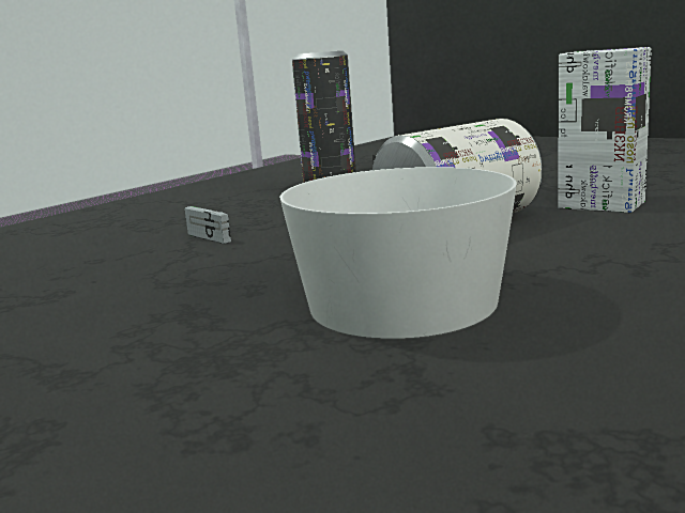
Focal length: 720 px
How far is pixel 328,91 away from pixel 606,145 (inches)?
10
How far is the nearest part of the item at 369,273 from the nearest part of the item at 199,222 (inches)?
6
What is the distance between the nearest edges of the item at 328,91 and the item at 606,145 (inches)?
8
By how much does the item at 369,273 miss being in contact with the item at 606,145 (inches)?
7
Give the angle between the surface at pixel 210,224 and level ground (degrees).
90
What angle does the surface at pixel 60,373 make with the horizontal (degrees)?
0
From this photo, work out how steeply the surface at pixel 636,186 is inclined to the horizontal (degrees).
90
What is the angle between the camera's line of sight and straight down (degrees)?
74
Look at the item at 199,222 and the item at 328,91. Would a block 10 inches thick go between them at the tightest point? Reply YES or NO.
NO.
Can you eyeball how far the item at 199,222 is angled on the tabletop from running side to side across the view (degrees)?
48
